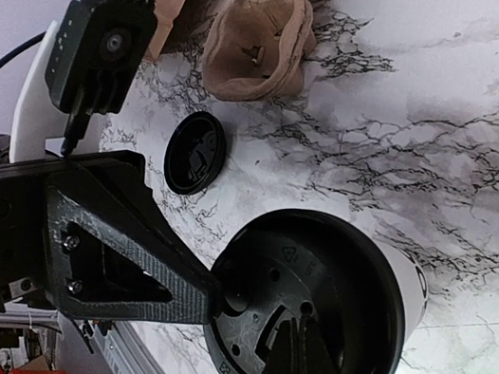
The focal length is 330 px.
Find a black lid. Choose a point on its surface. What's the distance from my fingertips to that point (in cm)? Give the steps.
Where the fingertips would meet: pixel (297, 333), depth ≈ 9.4 cm
Black lid: pixel (194, 157), depth ≈ 34.4 cm
Forward = object depth - fingertip depth = 34.4 - 9.4 = 25.0 cm
Right of the fingertips ≈ -10.8 cm
Down from the fingertips ≈ -6.4 cm
Straight-line distance = √(forward² + right² + down²) = √(25.0² + (-10.8)² + (-6.4)²) = 28.0 cm
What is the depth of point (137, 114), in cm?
48.8
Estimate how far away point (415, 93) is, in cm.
22.0
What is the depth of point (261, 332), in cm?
10.7
